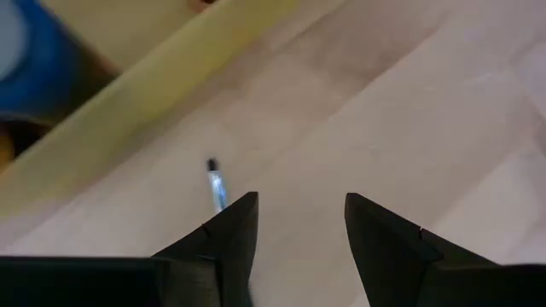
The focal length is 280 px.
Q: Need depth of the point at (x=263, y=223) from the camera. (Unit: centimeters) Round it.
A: It's 15cm away.
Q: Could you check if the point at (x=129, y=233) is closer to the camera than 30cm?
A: yes
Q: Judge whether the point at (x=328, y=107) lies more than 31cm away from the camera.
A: no
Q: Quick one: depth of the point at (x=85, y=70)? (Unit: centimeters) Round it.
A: It's 9cm away.
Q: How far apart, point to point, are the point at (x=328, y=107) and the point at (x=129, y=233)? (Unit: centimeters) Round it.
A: Looks like 13cm.
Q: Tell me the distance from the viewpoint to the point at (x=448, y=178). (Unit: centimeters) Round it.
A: That's 17cm.
